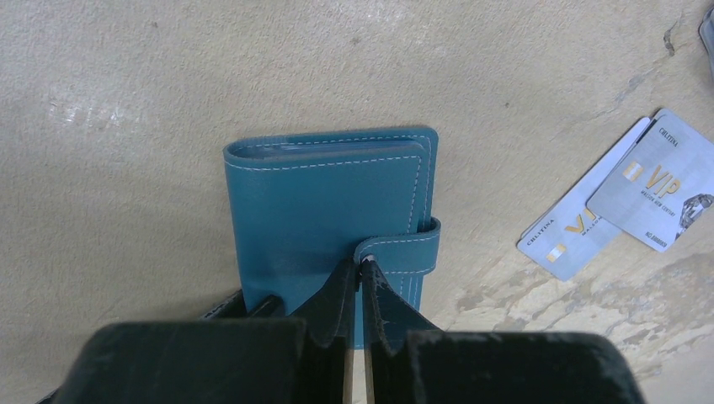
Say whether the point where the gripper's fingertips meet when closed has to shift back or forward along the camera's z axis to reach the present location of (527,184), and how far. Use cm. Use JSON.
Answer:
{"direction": "forward", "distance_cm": 2.6}

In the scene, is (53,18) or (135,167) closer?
(53,18)

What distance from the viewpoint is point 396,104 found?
13.8 centimetres

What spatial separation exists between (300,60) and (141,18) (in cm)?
4.7

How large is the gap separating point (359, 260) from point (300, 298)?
3.2cm

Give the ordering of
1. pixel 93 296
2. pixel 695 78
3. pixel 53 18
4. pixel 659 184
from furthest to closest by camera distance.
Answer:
pixel 659 184 → pixel 695 78 → pixel 93 296 → pixel 53 18

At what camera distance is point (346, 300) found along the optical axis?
0.325 feet

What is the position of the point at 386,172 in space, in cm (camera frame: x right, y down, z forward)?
(0.8, -1.3, 13.8)

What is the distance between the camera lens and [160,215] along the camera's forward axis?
5.38 inches

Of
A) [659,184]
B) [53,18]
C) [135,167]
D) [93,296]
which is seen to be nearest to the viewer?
[53,18]

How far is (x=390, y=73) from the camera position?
0.132 metres

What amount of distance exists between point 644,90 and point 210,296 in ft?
0.709

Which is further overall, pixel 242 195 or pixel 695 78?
pixel 695 78

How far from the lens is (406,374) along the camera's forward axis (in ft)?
0.111

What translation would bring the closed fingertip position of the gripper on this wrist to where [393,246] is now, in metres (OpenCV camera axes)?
(0.014, -0.010, 0.003)

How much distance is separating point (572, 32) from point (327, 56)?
97 millimetres

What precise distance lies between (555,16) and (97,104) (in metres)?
0.163

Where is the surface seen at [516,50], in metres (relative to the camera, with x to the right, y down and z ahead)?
(0.059, -0.060, 0.139)

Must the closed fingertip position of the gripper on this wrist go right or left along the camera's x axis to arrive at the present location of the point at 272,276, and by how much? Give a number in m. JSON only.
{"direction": "left", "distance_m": 0.035}

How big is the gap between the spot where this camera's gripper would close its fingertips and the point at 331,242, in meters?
0.016

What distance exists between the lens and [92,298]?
147mm

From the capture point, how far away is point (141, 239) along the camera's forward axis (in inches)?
5.49

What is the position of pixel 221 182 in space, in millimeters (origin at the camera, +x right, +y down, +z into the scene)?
(-53, -9, 136)

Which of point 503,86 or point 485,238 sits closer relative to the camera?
point 503,86

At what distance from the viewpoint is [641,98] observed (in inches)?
6.54

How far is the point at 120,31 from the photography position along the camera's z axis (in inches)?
4.17

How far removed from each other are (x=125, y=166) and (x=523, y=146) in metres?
0.158
